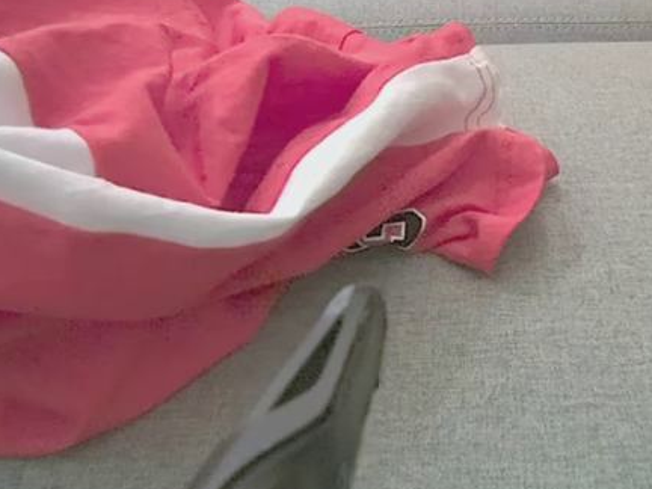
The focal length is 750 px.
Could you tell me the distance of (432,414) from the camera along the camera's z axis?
21.5 centimetres

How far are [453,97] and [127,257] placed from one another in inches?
4.87

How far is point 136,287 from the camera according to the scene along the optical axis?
0.200 m

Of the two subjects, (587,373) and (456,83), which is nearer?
(587,373)

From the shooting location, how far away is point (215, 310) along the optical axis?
0.780 ft

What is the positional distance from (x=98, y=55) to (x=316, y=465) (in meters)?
0.183

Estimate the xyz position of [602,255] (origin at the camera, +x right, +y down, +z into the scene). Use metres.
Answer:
(0.098, 0.004, 0.255)

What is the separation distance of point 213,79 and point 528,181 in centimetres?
11.1

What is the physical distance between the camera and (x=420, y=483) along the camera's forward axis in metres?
0.199

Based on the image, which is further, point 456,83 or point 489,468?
point 456,83

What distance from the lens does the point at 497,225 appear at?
0.254m

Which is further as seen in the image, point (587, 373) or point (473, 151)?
point (473, 151)

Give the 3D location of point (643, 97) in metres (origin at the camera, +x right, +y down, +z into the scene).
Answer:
(0.161, -0.077, 0.359)

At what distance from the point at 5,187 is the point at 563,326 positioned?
156 millimetres

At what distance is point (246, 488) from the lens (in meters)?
0.081

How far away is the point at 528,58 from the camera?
0.419m

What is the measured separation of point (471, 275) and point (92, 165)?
0.408 feet

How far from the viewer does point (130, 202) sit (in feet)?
0.620

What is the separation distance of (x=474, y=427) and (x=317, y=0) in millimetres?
515

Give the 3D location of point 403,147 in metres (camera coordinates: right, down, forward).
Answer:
(0.026, -0.033, 0.252)

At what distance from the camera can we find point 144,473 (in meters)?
0.218
